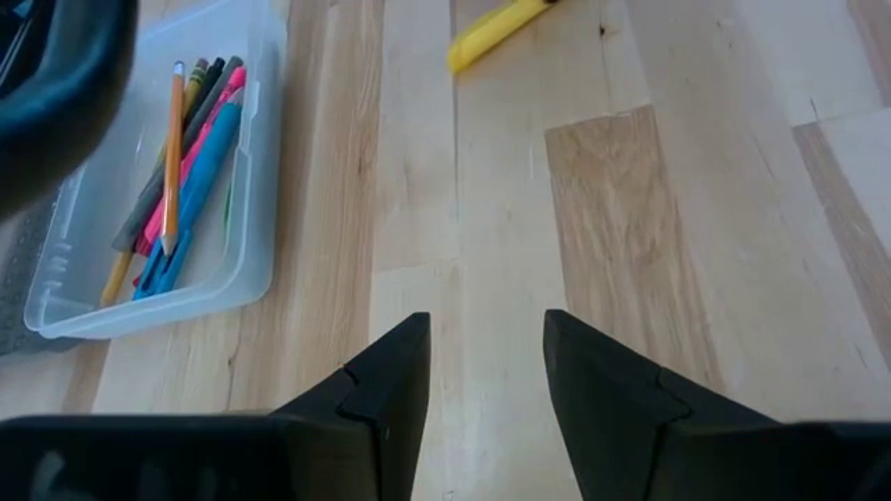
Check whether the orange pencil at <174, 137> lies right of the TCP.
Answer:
no
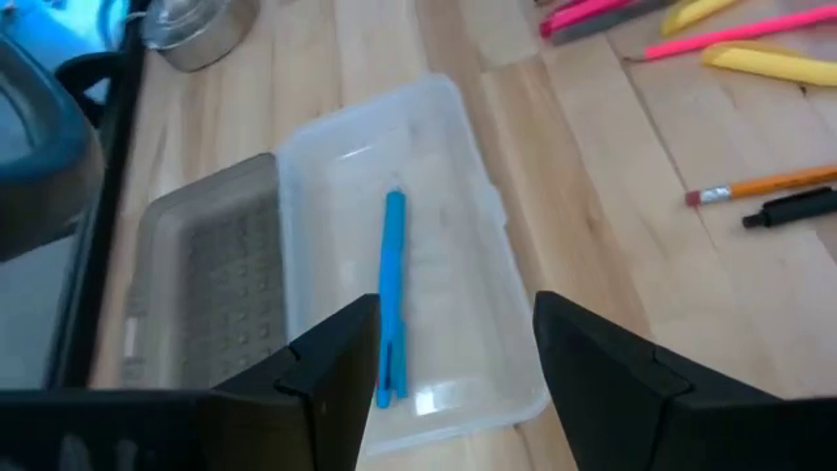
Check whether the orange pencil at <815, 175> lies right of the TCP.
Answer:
yes
